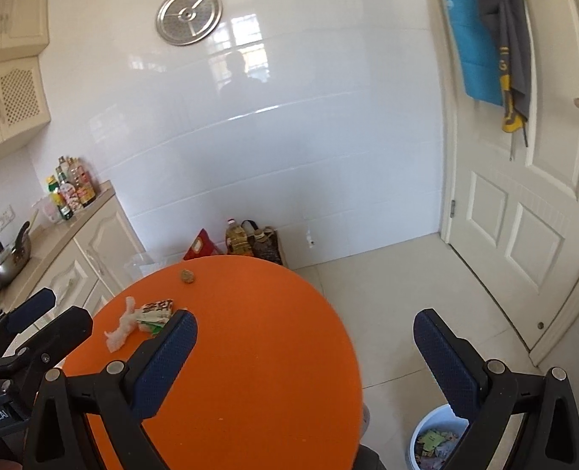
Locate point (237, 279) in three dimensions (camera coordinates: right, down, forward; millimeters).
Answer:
(-96, 82, 471)

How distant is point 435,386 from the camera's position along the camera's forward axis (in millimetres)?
773

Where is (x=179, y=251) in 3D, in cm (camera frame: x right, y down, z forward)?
(-63.6, 9.4, 141.1)

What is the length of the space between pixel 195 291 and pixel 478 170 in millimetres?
1208

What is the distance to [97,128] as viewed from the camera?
3.194 ft

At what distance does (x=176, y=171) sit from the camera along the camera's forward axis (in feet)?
3.82

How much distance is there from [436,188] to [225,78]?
1.25 meters

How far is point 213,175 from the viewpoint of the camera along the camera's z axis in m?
1.19

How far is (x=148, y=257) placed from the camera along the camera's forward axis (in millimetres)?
1123

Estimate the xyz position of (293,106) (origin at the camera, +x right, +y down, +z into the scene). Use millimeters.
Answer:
(14, -567, 1053)

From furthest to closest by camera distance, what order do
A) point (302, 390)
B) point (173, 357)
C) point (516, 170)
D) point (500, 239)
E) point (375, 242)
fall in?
point (375, 242), point (500, 239), point (516, 170), point (302, 390), point (173, 357)

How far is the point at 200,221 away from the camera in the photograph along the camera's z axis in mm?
1323

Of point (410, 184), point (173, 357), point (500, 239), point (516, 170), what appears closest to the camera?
point (173, 357)

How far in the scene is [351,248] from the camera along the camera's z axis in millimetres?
1503

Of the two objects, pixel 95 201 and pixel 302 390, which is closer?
pixel 302 390

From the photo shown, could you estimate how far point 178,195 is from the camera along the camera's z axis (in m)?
1.23

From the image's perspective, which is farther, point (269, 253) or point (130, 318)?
point (269, 253)

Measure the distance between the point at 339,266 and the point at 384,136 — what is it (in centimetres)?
75.9

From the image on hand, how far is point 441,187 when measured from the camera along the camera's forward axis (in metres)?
1.32

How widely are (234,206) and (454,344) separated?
127.9cm

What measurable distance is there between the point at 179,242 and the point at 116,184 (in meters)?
0.49

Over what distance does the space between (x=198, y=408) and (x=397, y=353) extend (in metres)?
0.93
